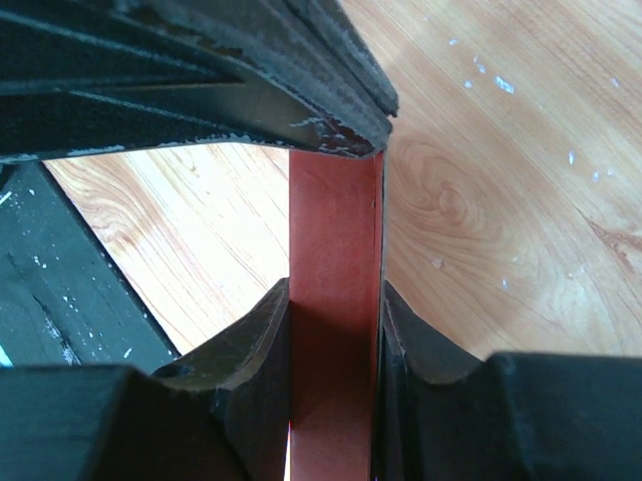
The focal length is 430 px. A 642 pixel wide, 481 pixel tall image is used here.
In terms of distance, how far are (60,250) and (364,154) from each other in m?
0.251

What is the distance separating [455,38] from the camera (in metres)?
0.169

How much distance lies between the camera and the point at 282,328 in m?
0.105

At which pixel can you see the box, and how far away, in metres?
(335, 230), 0.109 metres

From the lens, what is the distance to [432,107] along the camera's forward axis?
176mm

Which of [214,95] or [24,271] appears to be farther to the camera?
[24,271]

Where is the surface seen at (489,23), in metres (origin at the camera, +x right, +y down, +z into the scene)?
(0.065, -0.084, 0.164)

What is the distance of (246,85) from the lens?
63 mm

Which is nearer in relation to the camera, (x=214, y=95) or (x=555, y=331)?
(x=214, y=95)

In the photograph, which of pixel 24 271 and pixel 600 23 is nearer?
pixel 600 23

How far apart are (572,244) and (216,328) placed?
17.5 centimetres

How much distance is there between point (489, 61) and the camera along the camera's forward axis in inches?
6.51

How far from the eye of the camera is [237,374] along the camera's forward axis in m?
0.070

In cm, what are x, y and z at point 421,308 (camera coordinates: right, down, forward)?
(4.4, 3.0, 18.8)

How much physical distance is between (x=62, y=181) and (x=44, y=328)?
0.095 meters

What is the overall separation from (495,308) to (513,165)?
58 millimetres

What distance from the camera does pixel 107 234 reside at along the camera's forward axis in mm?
256

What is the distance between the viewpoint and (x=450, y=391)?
43 millimetres
